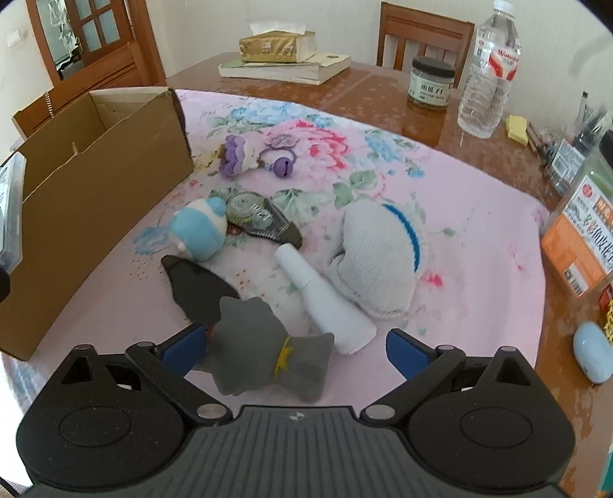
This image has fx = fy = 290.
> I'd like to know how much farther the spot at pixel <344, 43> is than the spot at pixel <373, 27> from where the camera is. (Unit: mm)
132 mm.
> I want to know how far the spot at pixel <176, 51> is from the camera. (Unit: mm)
1499 mm.
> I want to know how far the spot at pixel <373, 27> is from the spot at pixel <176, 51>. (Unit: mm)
1440 mm.
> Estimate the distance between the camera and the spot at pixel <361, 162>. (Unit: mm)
289 mm.
